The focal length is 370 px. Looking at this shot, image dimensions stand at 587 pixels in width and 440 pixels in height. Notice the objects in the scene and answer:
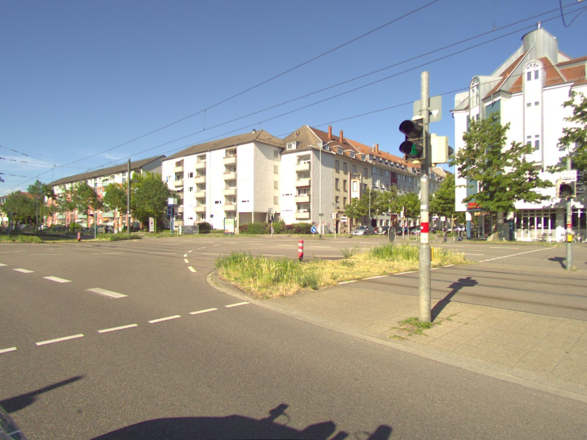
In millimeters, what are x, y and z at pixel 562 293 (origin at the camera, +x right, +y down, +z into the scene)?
(5339, 1416, 7575)

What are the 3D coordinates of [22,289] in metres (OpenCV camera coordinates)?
(-6.15, 1.53, 7.99)

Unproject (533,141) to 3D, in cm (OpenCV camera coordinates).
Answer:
(2196, -697, 3471)

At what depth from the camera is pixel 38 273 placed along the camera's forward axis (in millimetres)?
10969

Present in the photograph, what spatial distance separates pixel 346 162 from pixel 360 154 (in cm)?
1213

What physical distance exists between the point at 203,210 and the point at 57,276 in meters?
57.4

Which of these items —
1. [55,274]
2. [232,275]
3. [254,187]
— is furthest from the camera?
[254,187]

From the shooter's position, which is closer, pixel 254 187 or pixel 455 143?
pixel 455 143

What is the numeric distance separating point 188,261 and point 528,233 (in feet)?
113

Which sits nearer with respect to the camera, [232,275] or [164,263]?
[232,275]

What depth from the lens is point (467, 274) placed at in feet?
34.7

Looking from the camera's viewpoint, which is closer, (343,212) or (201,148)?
(343,212)

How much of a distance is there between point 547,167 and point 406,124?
121 feet

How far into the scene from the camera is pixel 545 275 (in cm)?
1050

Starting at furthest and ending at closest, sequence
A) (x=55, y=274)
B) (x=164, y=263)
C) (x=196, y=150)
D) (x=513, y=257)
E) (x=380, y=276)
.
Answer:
(x=196, y=150)
(x=513, y=257)
(x=164, y=263)
(x=55, y=274)
(x=380, y=276)

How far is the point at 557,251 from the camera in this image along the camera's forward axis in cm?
1944

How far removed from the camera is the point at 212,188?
65978 millimetres

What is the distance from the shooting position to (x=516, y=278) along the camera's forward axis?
988 cm

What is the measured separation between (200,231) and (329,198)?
2346 centimetres

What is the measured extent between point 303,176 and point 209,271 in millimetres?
53184

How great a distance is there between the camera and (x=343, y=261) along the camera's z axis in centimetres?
1406

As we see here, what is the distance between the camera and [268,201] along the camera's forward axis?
62.3 meters

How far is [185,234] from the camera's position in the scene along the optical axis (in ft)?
171
